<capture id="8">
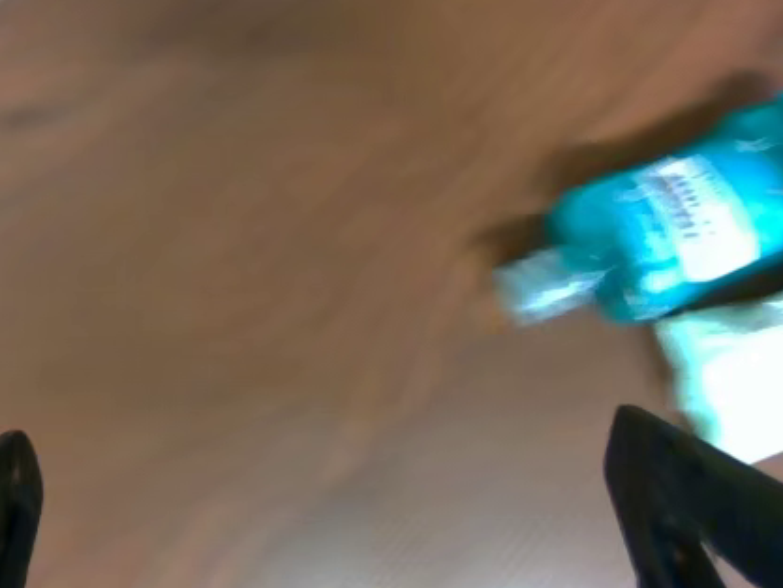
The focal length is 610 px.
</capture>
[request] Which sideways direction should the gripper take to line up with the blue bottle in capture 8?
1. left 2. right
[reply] 2
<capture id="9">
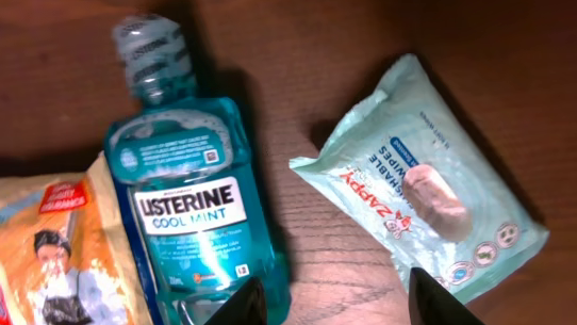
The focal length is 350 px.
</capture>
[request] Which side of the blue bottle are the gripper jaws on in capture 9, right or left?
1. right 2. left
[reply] 1
